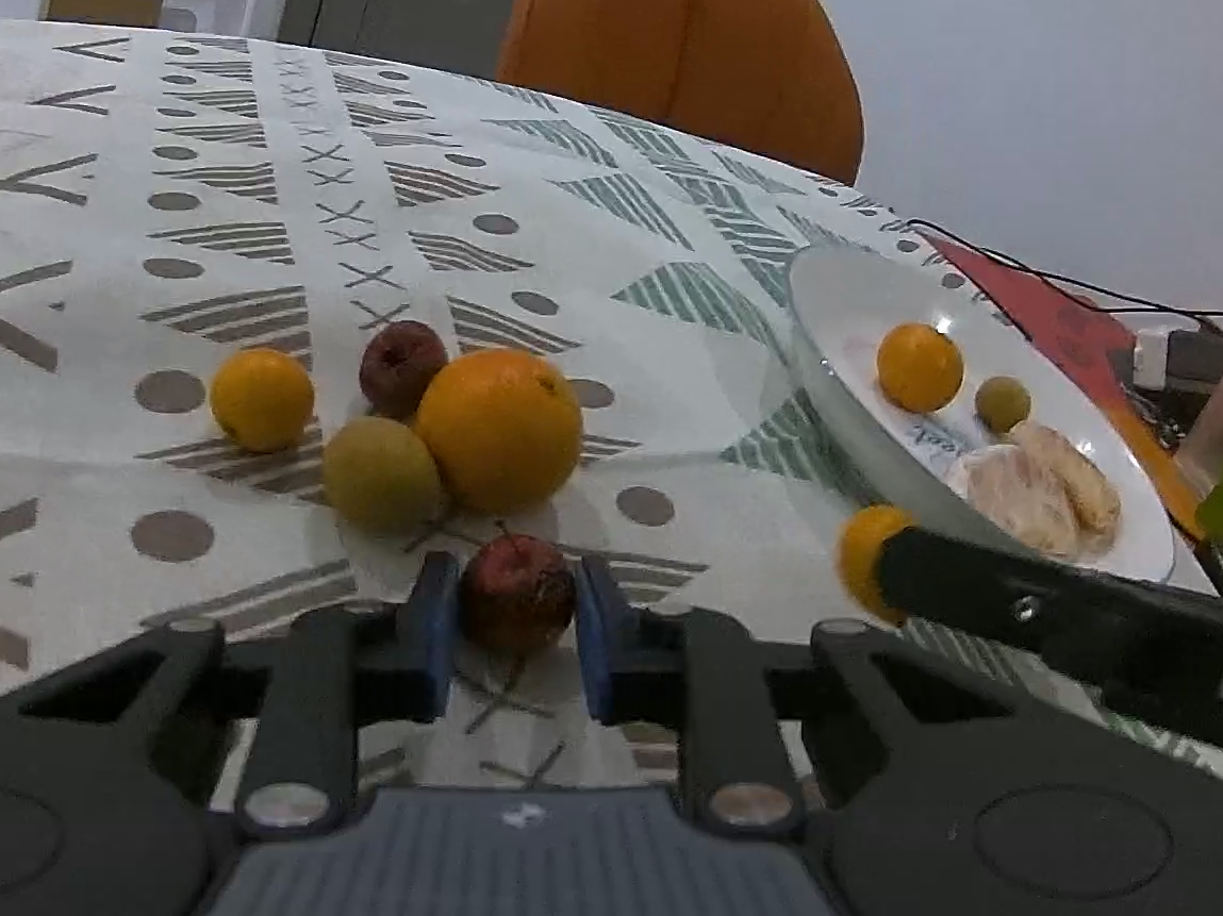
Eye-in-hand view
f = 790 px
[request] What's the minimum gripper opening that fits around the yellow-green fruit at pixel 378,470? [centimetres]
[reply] 2.5 cm
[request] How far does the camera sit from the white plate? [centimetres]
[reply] 32.9 cm
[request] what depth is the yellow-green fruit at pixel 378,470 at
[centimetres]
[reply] 17.0 cm
